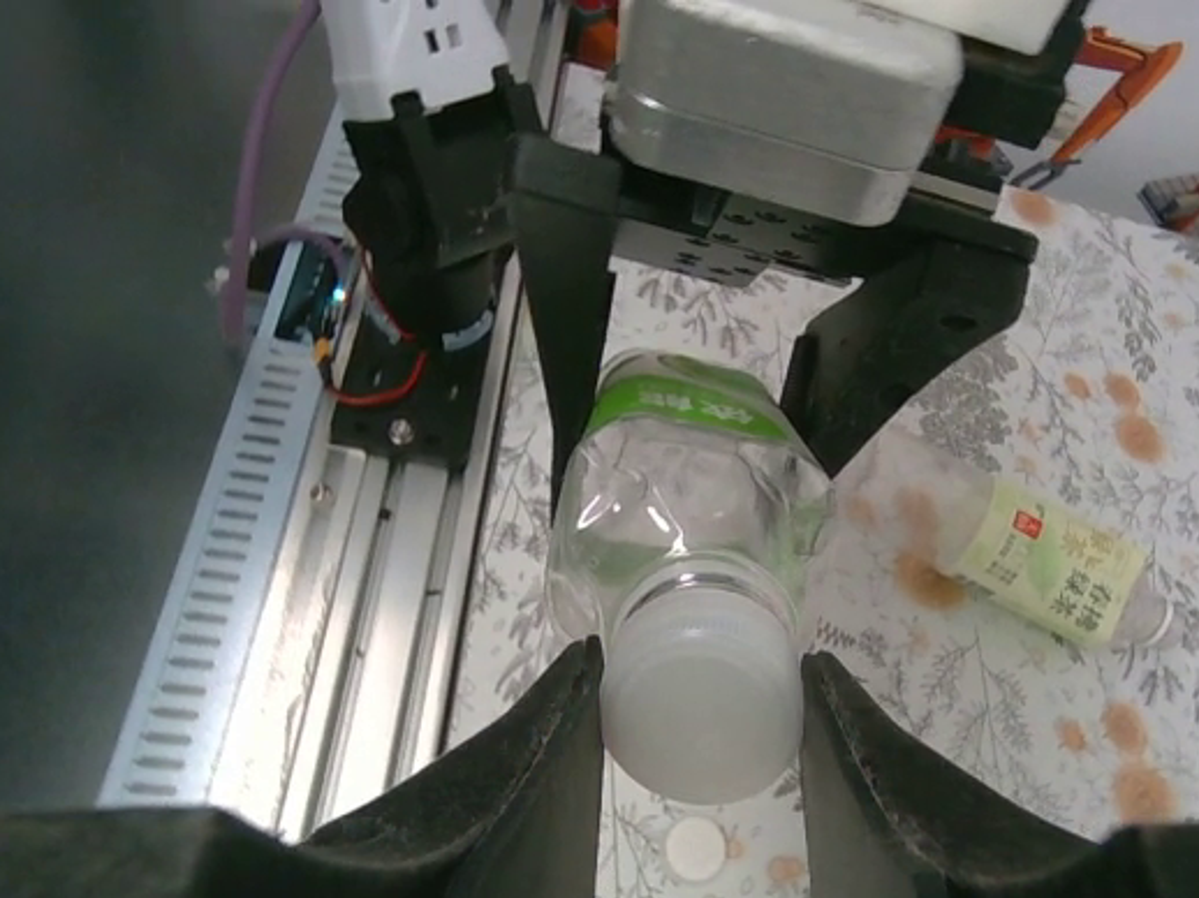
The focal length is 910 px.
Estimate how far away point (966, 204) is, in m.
0.174
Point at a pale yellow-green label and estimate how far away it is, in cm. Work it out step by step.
Position in the image: (1054, 568)
Edges: (1021, 615), (1070, 515)
Apparent size = sqrt((1070 - 1021)^2 + (615 - 515)^2) = 111 px
Physical size: about 6.2 cm
Depth = focal length * physical size / apparent size = 910 * 6.2 / 111 = 50.8 cm
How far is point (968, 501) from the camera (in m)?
0.506
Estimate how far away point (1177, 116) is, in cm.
74.4
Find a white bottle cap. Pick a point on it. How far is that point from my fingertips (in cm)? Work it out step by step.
Where the fingertips would meet: at (706, 669), depth: about 14.9 cm
White bottle cap: at (695, 845), depth: about 42.8 cm
Ahead = object depth - fingertip depth = 42.8 - 14.9 = 27.9 cm
Right of the fingertips: about -0.9 cm
Down from the fingertips: about 11.9 cm
Distance = sqrt(ahead^2 + right^2 + down^2) = sqrt(27.9^2 + (-0.9)^2 + 11.9^2) = 30.3 cm
